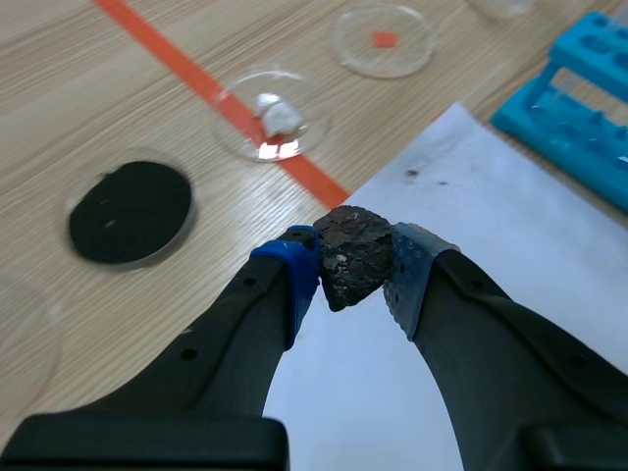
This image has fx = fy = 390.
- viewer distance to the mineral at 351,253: 0.134 m
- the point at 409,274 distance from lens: 0.126 m
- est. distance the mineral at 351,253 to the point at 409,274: 0.021 m
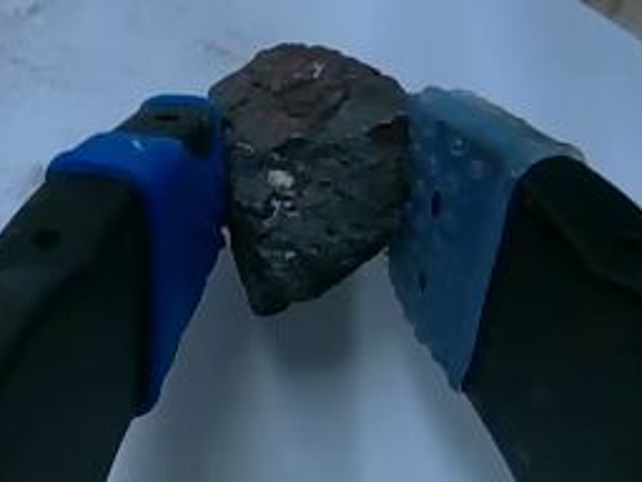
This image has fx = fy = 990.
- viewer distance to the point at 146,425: 0.122 m
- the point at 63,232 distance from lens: 0.101 m
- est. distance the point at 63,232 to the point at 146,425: 0.032 m
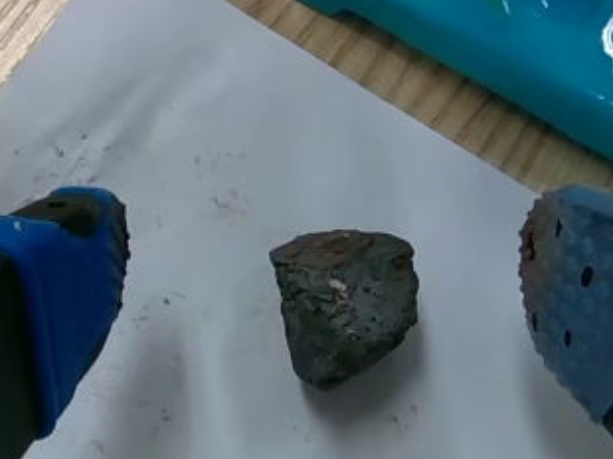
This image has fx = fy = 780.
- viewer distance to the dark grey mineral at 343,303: 0.119 m
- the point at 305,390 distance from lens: 0.131 m
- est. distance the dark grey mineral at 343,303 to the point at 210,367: 0.028 m
